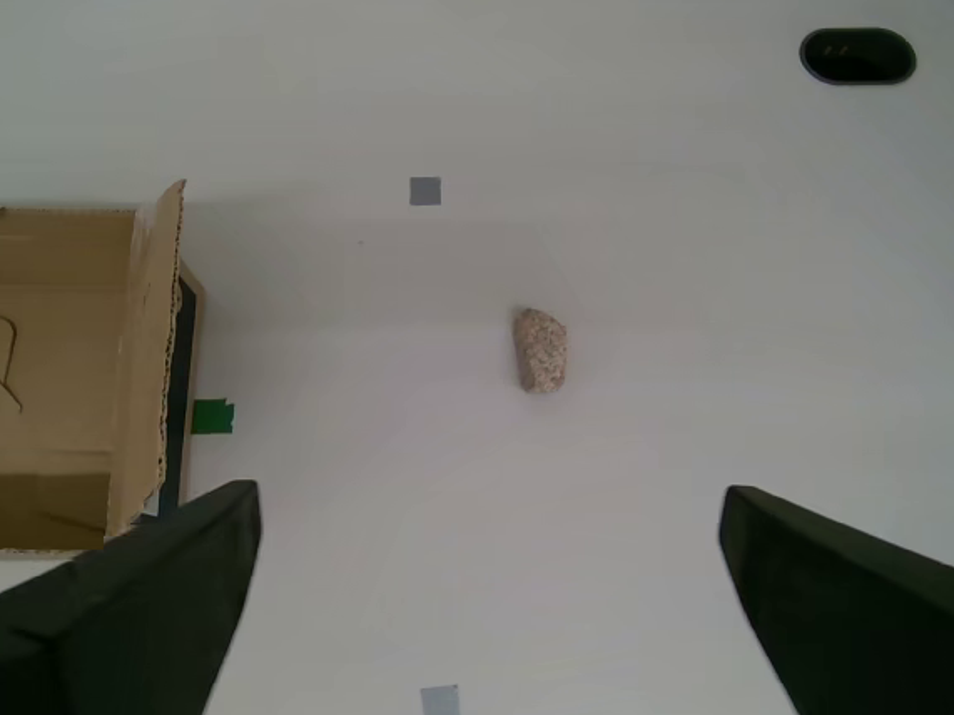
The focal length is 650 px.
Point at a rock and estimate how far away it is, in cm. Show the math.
Position in the image: (542, 338)
Edge pixels: (541, 313), (541, 393)
Span in pixels = 393 - 313 = 80 px
Actual span ≈ 5.4 cm
Depth = focal length · actual span / span in pixels = 650 · 5.4 / 80 = 43.9 cm
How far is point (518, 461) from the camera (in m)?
0.406
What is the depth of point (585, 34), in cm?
50.4
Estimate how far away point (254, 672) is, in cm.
37.1
